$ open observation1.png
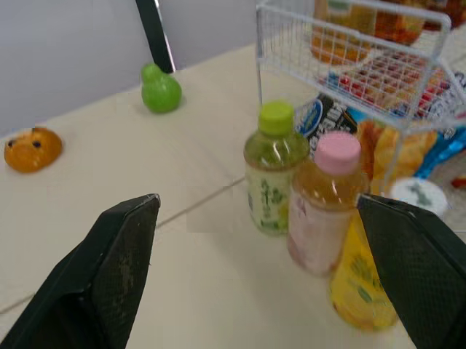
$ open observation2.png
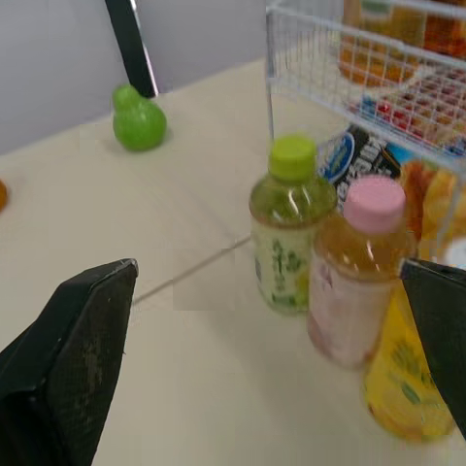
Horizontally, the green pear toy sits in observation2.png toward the left.
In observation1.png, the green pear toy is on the left.
